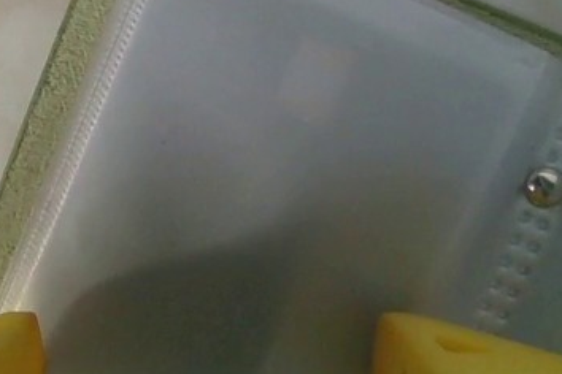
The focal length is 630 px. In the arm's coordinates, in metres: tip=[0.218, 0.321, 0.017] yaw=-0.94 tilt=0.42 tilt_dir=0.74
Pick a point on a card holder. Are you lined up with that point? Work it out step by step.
Card holder: pixel (302, 198)
Where the gripper would land: (212, 327)
Offset right in the image ≈ 0.015 m
Offset up in the image ≈ 0.020 m
Image right, in the arm's axes = (cos(yaw), sin(yaw)) = (cos(-0.94), sin(-0.94)) = (0.590, -0.808)
Image up, in the arm's axes = (-sin(yaw), cos(yaw)) = (0.808, 0.590)
Move = offset right × image right + offset up × image up = 0.015 × (0.590, -0.808) + 0.020 × (0.808, 0.590) = (0.025, 0.000) m
New position = tip + move = (0.218, 0.321) + (0.025, 0.000) = (0.243, 0.321) m
Distance to move = √(0.025² + 0.000²) = 0.025 m
Lined up (within 0.02 m)? 0.025 ≥ 0.02, so no
